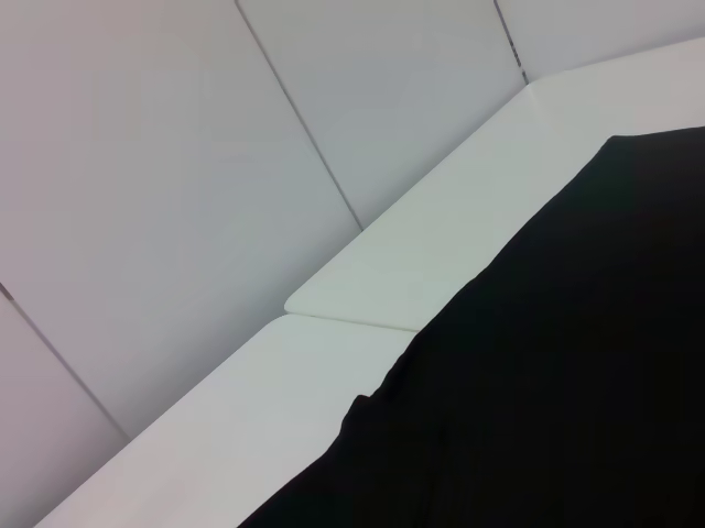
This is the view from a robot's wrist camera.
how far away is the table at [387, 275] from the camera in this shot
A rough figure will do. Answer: 0.73 meters
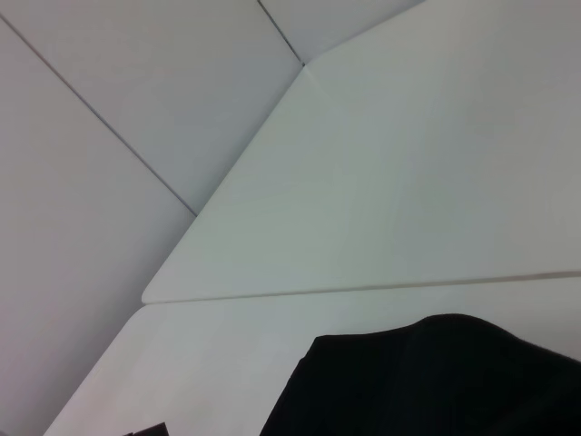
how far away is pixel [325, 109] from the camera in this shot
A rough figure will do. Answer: 0.83 meters
